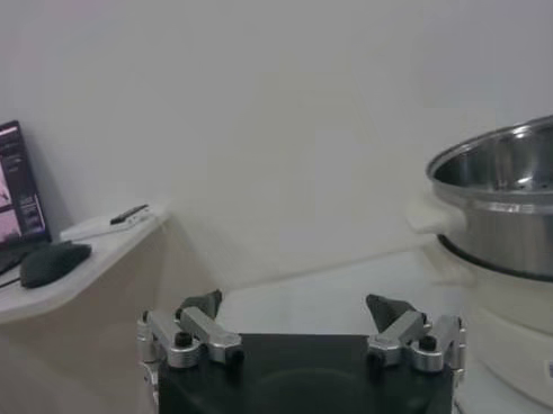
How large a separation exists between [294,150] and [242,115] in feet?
0.38

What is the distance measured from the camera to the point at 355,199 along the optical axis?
703 millimetres

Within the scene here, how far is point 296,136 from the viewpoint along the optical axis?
0.68 m

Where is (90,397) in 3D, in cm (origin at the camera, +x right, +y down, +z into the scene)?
(-46.6, 47.8, 92.3)

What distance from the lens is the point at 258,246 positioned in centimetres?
75.2

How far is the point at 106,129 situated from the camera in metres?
0.72

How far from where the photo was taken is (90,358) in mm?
886

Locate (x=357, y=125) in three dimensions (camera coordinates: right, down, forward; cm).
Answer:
(14.6, -14.7, 66.7)

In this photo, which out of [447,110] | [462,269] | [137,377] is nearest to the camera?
[462,269]

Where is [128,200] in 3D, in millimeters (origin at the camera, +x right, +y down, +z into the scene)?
(-301, -12, 758)

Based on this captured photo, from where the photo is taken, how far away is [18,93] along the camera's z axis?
0.72 meters

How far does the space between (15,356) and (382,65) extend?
41.98 inches

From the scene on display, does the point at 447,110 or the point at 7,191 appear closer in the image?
the point at 447,110

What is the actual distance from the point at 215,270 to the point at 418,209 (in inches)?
19.69

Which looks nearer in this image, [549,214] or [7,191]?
[549,214]

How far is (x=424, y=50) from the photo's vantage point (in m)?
0.62

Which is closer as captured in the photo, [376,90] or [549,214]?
[549,214]

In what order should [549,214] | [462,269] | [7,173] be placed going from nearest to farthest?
[549,214] → [462,269] → [7,173]

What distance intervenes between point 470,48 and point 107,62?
0.64 metres

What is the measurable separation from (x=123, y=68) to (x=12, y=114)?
0.26 m

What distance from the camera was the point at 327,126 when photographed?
67.3 centimetres

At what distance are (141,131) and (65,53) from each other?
19.5 cm

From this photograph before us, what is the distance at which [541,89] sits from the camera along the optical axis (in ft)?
2.02
